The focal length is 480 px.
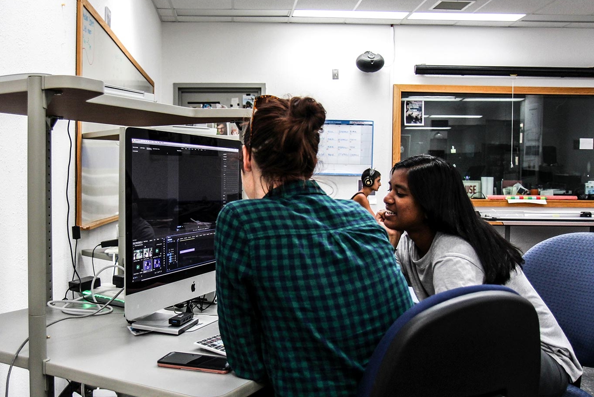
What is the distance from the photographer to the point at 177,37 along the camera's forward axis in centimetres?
484

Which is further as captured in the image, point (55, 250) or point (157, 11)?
point (157, 11)

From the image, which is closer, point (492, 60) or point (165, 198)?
point (165, 198)

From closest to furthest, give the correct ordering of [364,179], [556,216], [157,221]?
[157,221] < [364,179] < [556,216]

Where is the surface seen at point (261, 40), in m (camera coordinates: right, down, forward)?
(-0.36, -1.60, 4.88)

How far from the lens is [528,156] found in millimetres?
5089

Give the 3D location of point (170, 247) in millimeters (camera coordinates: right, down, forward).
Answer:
(-323, 125, 1206)

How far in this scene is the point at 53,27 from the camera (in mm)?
1903

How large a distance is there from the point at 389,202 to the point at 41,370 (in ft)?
3.11

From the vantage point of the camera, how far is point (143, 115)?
1.25 m

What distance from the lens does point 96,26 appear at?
2.43 m

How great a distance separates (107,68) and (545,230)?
4521 millimetres

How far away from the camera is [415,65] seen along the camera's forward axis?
492cm

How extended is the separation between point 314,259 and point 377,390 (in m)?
0.24

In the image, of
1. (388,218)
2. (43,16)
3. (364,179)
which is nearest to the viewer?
(388,218)

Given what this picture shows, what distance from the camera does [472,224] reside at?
1.30 metres

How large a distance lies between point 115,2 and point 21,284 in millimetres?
1979

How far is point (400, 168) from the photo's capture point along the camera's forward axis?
4.55ft

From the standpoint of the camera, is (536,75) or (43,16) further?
(536,75)

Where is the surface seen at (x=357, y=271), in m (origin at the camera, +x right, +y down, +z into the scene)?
(0.11, 0.13, 0.87)

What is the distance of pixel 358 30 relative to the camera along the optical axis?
16.2 ft

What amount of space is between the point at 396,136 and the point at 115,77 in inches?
117

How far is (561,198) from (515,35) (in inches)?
69.4
